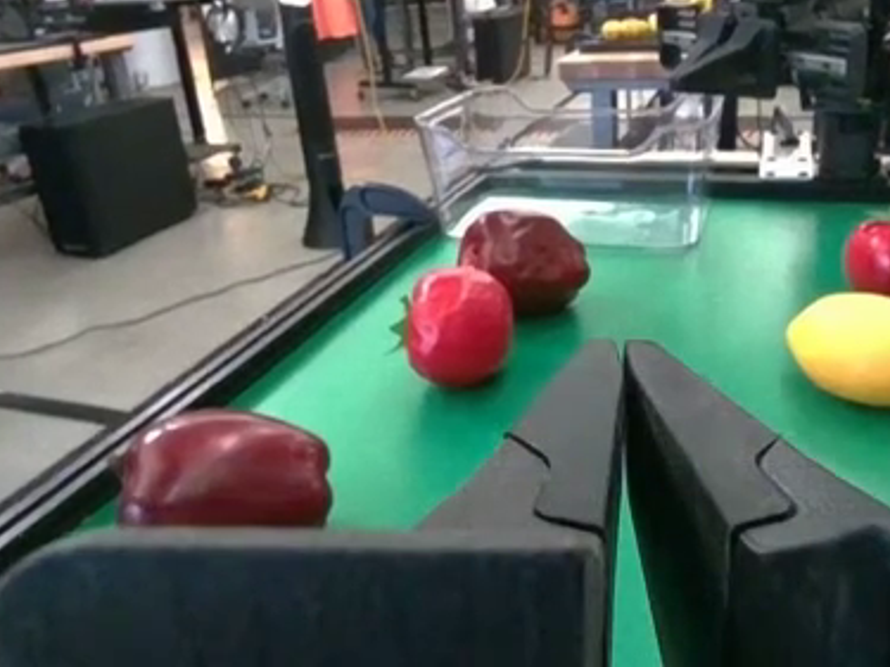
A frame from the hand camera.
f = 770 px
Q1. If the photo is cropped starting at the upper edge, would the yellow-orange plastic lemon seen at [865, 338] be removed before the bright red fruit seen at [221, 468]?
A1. Yes

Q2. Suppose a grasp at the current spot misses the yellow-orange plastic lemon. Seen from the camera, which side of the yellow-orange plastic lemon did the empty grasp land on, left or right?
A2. Left

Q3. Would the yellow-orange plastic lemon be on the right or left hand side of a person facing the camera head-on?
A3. Left

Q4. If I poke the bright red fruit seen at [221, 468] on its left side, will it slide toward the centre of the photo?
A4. Yes

